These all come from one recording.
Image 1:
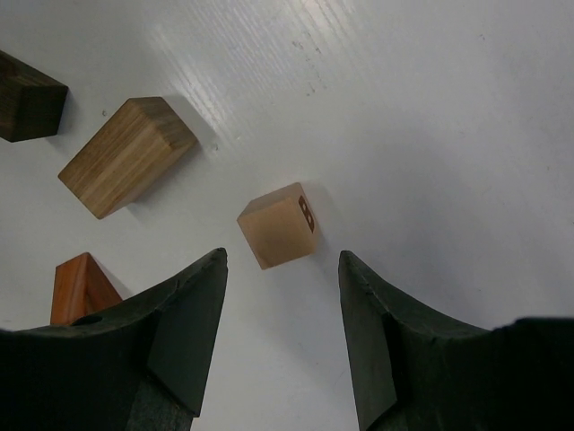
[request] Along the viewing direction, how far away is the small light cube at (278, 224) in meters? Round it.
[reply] 0.17 meters
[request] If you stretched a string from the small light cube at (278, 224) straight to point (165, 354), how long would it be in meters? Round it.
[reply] 0.09 meters
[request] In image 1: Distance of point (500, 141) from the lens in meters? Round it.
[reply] 0.17 meters
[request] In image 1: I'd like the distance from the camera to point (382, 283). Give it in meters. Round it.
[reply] 0.10 meters
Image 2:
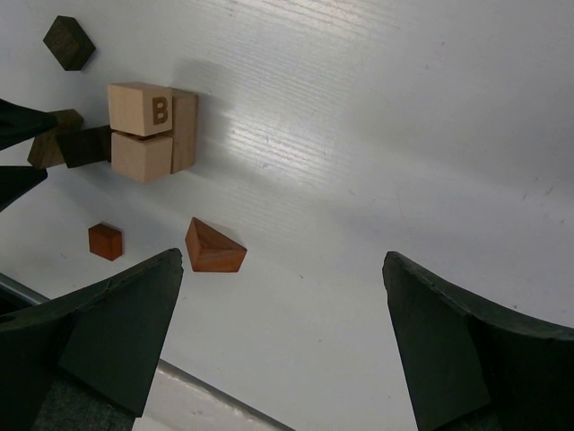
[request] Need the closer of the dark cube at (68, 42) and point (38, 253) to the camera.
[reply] the dark cube at (68, 42)
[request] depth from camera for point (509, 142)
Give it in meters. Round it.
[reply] 0.22 meters
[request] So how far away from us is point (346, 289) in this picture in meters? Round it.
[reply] 0.30 meters
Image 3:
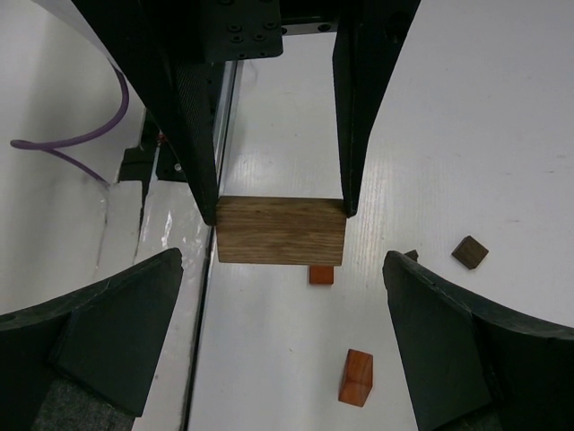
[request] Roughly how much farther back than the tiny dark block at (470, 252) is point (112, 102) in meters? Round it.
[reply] 0.09 meters
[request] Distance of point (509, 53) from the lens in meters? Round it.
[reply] 0.51 meters
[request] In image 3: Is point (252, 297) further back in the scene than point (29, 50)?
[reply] no
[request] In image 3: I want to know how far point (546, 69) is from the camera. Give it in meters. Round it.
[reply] 0.50 meters
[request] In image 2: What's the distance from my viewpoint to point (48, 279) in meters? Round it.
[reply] 0.44 meters
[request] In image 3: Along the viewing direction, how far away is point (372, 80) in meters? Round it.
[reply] 0.12 meters
